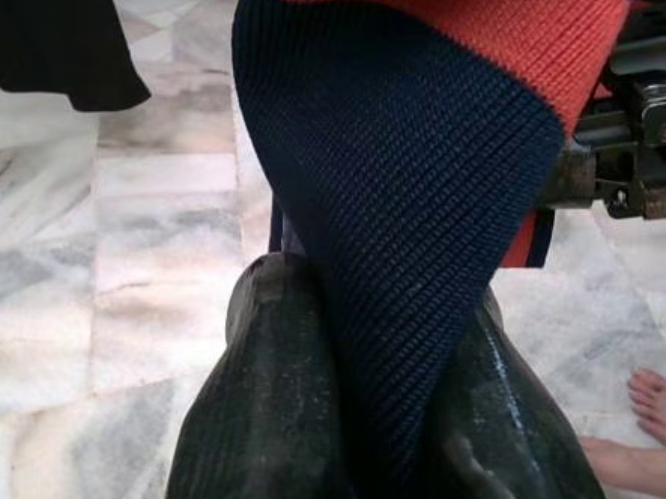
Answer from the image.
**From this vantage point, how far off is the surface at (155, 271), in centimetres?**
105.5 cm.

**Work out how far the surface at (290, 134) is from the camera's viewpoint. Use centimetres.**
7.4 cm.

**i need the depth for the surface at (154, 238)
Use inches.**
43.3 in.

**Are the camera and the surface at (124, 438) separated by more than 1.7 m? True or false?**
False.

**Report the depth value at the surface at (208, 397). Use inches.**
2.4 in.

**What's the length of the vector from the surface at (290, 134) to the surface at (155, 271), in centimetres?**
102.9 cm.

